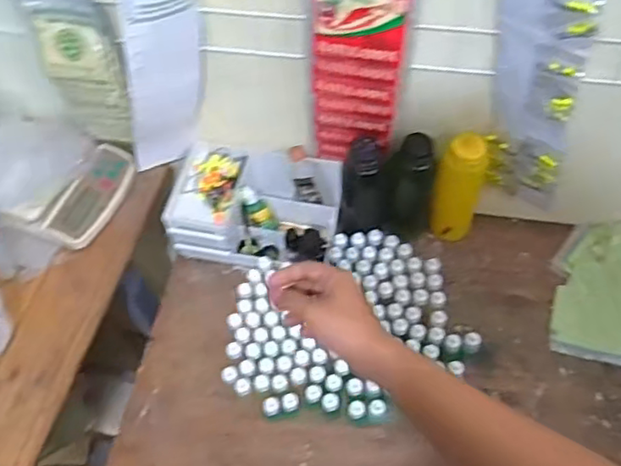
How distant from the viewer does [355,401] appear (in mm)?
748

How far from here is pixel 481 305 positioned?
850mm

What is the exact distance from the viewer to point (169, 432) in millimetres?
771

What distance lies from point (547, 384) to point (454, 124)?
0.359 metres

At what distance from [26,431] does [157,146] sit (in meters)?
0.392

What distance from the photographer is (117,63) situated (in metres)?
0.731

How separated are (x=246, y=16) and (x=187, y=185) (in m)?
0.276

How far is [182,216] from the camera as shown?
0.838 meters

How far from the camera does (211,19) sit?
69.6 centimetres

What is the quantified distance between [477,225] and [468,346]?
23.0 cm

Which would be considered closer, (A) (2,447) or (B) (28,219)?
(A) (2,447)

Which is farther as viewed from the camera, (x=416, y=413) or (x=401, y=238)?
(x=401, y=238)

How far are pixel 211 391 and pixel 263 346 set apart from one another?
0.088 metres

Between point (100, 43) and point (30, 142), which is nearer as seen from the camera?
point (100, 43)

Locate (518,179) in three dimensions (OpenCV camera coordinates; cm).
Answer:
(26.7, -6.9, 78.5)

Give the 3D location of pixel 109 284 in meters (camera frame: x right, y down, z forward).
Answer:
(-0.265, 0.068, 0.805)

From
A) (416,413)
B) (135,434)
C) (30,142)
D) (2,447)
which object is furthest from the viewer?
(30,142)

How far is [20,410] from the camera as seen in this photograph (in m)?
0.714

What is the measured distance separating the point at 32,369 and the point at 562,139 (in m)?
0.674

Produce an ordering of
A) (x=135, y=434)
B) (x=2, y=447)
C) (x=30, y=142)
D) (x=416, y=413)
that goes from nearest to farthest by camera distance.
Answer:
1. (x=416, y=413)
2. (x=2, y=447)
3. (x=135, y=434)
4. (x=30, y=142)

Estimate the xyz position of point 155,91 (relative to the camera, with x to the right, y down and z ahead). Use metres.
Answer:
(-0.191, -0.175, 0.750)

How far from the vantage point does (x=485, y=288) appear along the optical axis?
2.843 ft

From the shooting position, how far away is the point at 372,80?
2.259 ft
